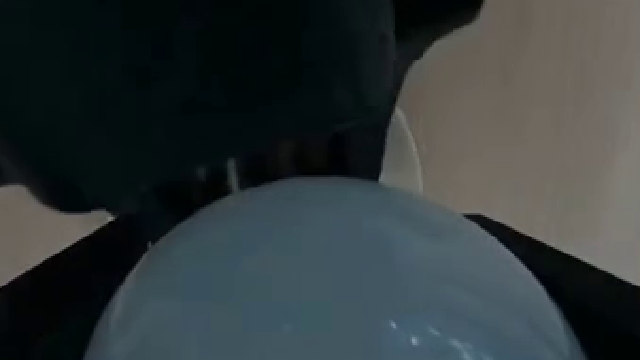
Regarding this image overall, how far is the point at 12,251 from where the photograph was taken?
0.203m

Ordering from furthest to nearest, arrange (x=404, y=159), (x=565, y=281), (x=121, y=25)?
(x=404, y=159) > (x=565, y=281) > (x=121, y=25)

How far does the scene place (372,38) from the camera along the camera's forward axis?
6.6 cm

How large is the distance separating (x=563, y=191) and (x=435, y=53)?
0.218 ft

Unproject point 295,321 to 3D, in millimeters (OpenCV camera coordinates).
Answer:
(-3, 15, 67)

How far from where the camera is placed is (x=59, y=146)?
6.5 centimetres

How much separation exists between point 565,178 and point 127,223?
0.561 ft

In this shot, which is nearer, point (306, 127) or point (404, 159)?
point (306, 127)

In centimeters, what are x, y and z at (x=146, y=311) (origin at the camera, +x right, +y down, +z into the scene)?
(-2.0, 1.5, 7.0)

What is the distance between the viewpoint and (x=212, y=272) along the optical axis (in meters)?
0.070

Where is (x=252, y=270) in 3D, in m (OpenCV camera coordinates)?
(-0.008, 0.010, 0.070)

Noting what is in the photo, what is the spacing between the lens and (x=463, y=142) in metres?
0.215

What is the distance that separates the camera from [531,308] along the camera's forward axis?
7.5 cm

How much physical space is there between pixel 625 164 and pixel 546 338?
17.3 cm

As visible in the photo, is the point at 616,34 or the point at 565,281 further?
the point at 616,34

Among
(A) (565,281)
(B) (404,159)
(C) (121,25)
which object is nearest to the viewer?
(C) (121,25)

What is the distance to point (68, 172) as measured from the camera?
6.7cm

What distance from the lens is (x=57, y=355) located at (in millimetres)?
65

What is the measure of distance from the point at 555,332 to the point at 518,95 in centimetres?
15.2

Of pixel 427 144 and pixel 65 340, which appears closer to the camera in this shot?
pixel 65 340

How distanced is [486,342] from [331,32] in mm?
37

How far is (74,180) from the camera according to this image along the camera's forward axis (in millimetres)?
68
